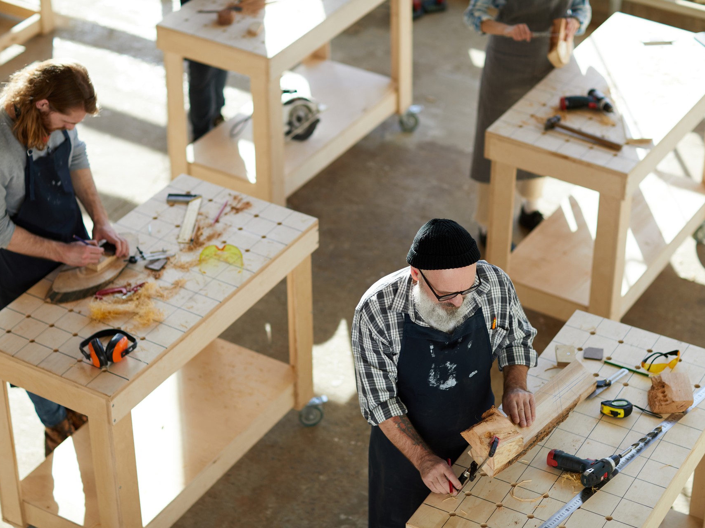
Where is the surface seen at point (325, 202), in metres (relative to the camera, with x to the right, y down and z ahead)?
(-0.16, -0.35, 5.38)

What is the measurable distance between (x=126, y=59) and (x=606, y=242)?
3986mm

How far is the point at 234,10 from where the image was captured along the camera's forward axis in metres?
4.83

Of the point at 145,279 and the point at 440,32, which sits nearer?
the point at 145,279

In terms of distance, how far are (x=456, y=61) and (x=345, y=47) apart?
82 cm

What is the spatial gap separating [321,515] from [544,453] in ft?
4.05

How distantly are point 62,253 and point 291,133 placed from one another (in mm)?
2128

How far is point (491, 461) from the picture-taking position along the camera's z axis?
255 cm

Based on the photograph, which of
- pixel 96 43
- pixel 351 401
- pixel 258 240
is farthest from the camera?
pixel 96 43

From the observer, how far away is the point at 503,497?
2.57 meters

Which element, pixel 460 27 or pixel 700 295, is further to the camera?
pixel 460 27

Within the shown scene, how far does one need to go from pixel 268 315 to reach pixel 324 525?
1.31 meters

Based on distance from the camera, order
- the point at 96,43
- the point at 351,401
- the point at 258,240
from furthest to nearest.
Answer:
1. the point at 96,43
2. the point at 351,401
3. the point at 258,240

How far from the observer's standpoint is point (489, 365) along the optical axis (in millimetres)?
2828

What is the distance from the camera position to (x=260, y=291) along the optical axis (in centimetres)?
341

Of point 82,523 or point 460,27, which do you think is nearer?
point 82,523

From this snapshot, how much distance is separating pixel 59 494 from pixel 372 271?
2.03 m

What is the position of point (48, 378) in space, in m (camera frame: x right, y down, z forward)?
(-0.95, 0.36, 2.93)

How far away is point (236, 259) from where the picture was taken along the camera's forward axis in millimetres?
3397

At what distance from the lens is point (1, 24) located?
270 inches

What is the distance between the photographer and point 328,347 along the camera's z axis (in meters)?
4.40

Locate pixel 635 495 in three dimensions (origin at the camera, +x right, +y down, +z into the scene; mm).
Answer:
(771, 632, 2548)

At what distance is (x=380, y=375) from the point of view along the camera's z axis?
105 inches
